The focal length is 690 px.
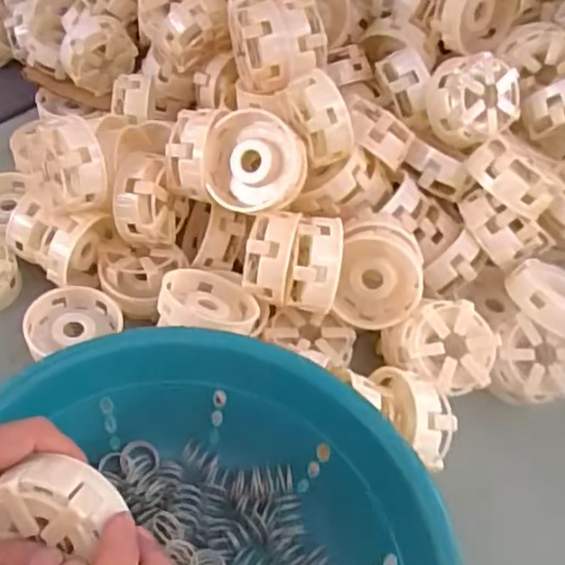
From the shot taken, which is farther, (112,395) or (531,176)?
(531,176)

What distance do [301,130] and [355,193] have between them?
0.213ft

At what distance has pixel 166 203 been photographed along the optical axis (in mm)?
495

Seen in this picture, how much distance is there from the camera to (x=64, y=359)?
0.378m

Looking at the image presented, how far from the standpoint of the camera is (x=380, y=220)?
1.634 ft

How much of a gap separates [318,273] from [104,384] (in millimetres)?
156

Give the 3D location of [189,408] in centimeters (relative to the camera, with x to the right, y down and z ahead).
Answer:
(-5.9, 7.7, 41.7)

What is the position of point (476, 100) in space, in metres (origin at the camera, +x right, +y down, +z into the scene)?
(0.137, -0.132, 0.533)

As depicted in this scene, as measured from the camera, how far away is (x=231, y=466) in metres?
0.428

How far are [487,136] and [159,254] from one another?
261 millimetres

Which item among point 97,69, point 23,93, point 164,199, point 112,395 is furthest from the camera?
point 23,93

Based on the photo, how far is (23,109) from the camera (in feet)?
2.152

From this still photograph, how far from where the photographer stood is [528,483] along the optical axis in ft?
1.600

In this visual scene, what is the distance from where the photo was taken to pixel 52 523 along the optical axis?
0.256 m

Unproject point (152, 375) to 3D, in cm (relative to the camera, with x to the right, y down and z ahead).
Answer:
(-7.8, 5.5, 40.1)

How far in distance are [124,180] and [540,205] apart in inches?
11.69

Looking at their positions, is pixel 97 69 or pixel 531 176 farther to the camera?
pixel 97 69

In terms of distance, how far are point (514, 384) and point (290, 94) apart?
0.828ft

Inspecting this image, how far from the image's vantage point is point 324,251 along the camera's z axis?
471 millimetres

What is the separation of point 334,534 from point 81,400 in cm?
16.7

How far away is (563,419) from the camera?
51.8 centimetres

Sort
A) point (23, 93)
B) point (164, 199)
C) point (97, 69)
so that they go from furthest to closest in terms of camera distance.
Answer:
point (23, 93) → point (97, 69) → point (164, 199)
